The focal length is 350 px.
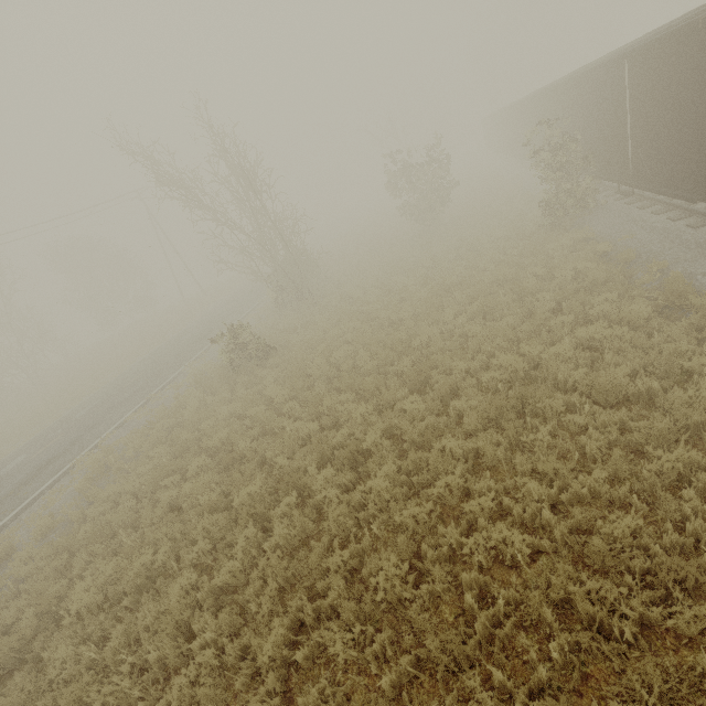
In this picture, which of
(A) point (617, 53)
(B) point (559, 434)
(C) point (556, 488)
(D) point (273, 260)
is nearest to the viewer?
(C) point (556, 488)

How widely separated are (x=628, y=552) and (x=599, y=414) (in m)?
2.50

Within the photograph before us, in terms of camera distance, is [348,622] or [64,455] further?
[64,455]

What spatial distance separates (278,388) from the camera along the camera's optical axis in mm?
11734

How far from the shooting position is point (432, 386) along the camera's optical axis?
9.12 meters

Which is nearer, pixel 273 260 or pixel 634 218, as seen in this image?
pixel 634 218

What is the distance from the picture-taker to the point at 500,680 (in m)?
3.86

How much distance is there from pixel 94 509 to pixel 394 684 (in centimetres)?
957

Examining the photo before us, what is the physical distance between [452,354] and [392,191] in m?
16.5

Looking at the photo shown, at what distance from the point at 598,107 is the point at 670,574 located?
15.0 metres

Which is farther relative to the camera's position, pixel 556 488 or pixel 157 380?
pixel 157 380

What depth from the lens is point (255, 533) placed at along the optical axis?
6758 mm

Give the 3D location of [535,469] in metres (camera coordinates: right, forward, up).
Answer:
(3.17, 6.13, -2.02)

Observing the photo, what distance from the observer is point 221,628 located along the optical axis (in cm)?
561

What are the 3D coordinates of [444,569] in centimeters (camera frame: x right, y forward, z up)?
(136, 528, -324)

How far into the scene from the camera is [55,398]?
22.8 metres

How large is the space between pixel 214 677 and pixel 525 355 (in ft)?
28.7

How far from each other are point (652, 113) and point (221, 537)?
15.1 m

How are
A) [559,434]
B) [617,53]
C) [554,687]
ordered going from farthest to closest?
[617,53]
[559,434]
[554,687]

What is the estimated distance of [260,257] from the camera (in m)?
18.7

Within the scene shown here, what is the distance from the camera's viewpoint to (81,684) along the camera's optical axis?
17.4ft
